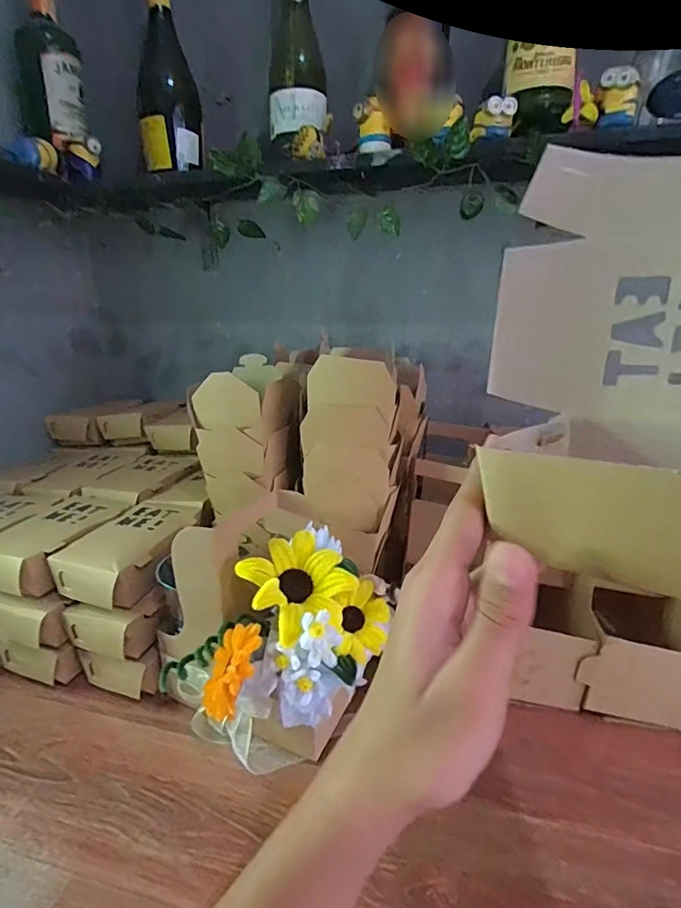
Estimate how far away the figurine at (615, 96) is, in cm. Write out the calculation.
Edge pixels: (618, 66), (618, 127)
Physical span ≈ 7.0 cm
Apparent span = 127 − 66 = 61 px
Focal length ≈ 490 px
Distance = focal length × physical span ÷ apparent span = 490 × 7.0 ÷ 61 = 56.2 cm
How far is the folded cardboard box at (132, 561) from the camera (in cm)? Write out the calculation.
Edge pixels: (58, 593), (200, 509)
Physical span ≈ 18.6 cm
Apparent span = √((200 − 58)² + (593 − 509)²) = 165 px
Distance = focal length × physical span ÷ apparent span = 490 × 18.6 ÷ 165 = 55.2 cm
